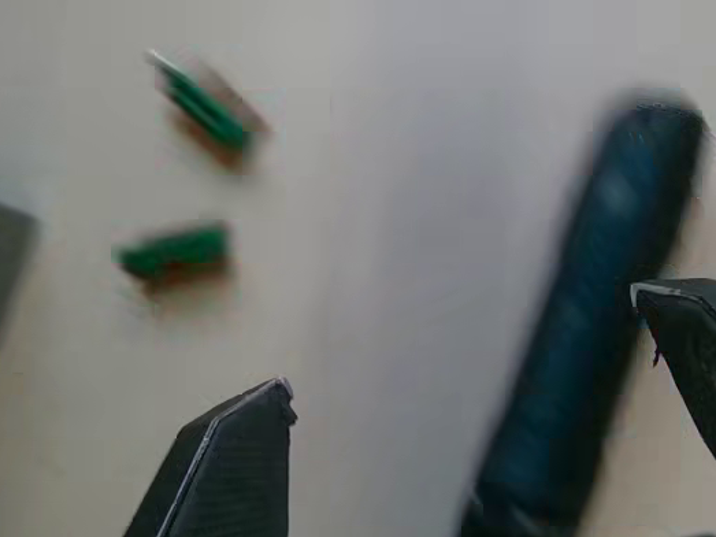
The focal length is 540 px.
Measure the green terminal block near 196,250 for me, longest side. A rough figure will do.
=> 4 centimeters
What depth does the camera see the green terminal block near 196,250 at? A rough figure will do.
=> 21 centimeters
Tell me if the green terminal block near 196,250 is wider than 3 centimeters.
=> no
